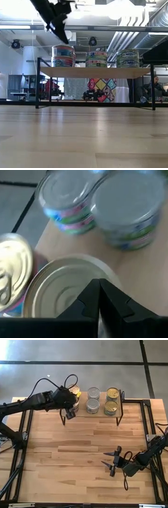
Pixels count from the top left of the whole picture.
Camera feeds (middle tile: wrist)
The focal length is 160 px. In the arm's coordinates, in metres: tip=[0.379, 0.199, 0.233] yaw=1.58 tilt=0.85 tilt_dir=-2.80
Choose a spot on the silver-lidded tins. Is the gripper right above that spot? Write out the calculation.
Silver-lidded tins: pixel (131, 197)
Going straight down, the gripper lands at: (133, 317)
Error right in the picture ≈ 0.030 m
Error up in the picture ≈ 0.099 m
Picture right, in the arm's axes = (cos(yaw), sin(yaw)) = (cos(1.58), sin(1.58)) = (-0.009, 1.000)
Picture up, in the arm's axes = (-sin(yaw), cos(yaw)) = (-1.000, -0.009)
Move = error right × picture right + error up × picture up = 0.030 × (-0.009, 1.000) + 0.099 × (-1.000, -0.009) = (-0.099, 0.029) m
Goal = tip + move = (0.379, 0.199) + (-0.099, 0.029) = (0.280, 0.228) m
Distance to move = √((-0.099)² + 0.029²) = 0.103 m
Lined up (within 0.02 m)? 0.103 ≥ 0.02, so no
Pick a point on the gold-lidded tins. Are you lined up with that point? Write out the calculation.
Gold-lidded tins: pixel (2, 275)
Going straight down, the gripper lands at: (133, 317)
Error right in the picture ≈ -0.105 m
Error up in the picture ≈ 0.023 m
Picture right, in the arm's axes = (cos(yaw), sin(yaw)) = (cos(1.58), sin(1.58)) = (-0.009, 1.000)
Picture up, in the arm's axes = (-sin(yaw), cos(yaw)) = (-1.000, -0.009)
Move = error right × picture right + error up × picture up = -0.105 × (-0.009, 1.000) + 0.023 × (-1.000, -0.009) = (-0.022, -0.105) m
Goal = tip + move = (0.379, 0.199) + (-0.022, -0.105) = (0.357, 0.094) m
Distance to move = √((-0.022)² + (-0.105)²) = 0.107 m
Lined up (within 0.02 m)? 0.107 ≥ 0.02, so no
